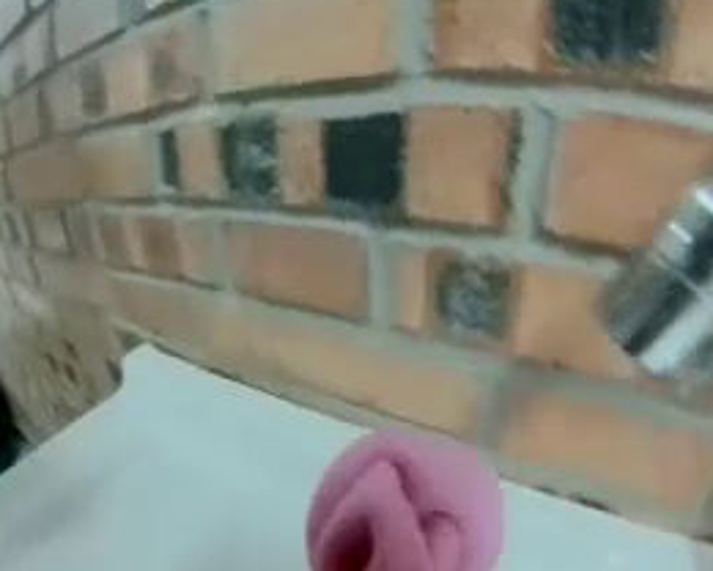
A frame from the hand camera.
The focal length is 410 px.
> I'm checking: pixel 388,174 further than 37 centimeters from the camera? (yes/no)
No
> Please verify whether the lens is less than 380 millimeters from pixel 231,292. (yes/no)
Yes
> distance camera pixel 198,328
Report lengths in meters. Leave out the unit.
0.325
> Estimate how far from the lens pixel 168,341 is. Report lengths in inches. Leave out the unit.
14.3
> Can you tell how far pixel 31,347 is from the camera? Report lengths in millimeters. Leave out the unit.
701
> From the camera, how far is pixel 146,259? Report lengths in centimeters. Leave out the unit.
33.2
